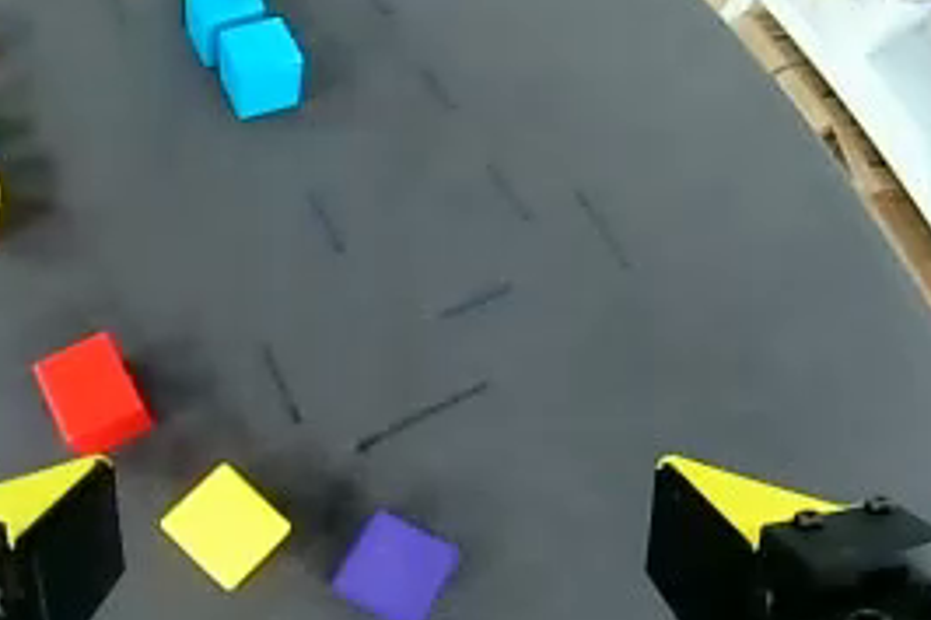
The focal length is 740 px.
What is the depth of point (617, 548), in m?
0.259
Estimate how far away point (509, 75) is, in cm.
37.5
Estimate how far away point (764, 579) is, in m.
0.072
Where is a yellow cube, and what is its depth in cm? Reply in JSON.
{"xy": [222, 523], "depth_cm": 21.2}
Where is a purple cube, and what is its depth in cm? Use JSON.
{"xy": [400, 565], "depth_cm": 21.5}
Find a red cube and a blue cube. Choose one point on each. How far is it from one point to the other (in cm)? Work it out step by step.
Red cube: at (89, 390), depth ≈ 22.5 cm
Blue cube: at (260, 57), depth ≈ 31.3 cm
Difference in the image plane ≈ 13.3 cm
Depth difference = 31.3 - 22.5 = 8.8 cm
Total distance = √(difference in the image plane² + depth difference²) = √(13.3² + 8.8²) = 15.9 cm
